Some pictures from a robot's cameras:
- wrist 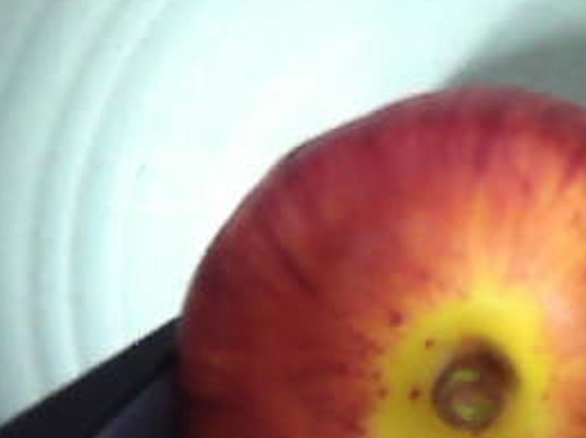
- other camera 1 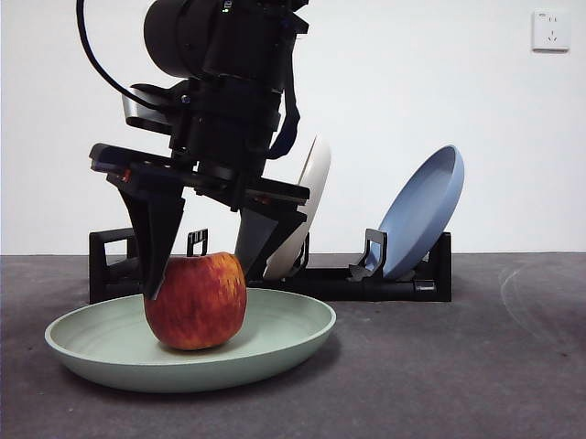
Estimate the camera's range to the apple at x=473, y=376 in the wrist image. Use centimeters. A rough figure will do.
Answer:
I'd estimate 10cm.
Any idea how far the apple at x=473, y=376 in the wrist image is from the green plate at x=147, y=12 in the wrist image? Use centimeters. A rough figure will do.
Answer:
They're about 9cm apart.
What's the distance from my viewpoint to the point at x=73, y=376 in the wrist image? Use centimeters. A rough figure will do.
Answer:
About 18cm.
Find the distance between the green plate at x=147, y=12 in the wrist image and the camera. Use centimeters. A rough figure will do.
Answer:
That's 17cm.
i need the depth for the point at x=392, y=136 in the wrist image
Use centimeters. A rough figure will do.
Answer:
I'd say 11cm.
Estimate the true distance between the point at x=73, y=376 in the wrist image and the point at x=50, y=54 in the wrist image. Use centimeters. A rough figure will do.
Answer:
That's roughly 5cm.
